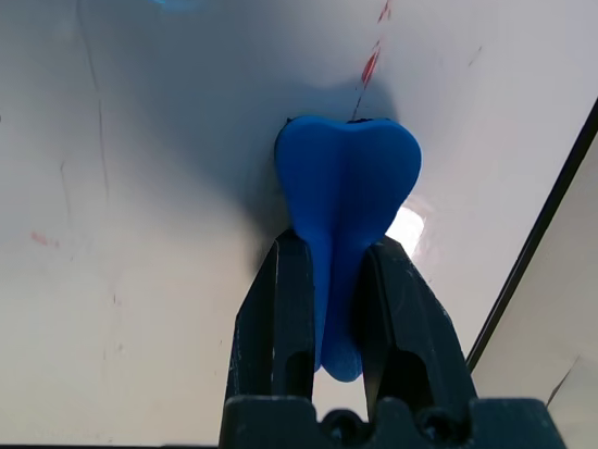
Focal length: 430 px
measured depth of the blue eraser located at (348, 184):
10.3 cm.
nearest pick (point (195, 40), point (81, 261)):
Point (195, 40).
depth of point (293, 382):
7.6 cm.
sensor-to-point (199, 87) distance:
10.2 cm.
sensor-to-point (301, 52) distance:
10.3 cm.
sensor-to-point (73, 111) distance:
9.8 cm.
point (150, 215) camera range:
11.8 cm.
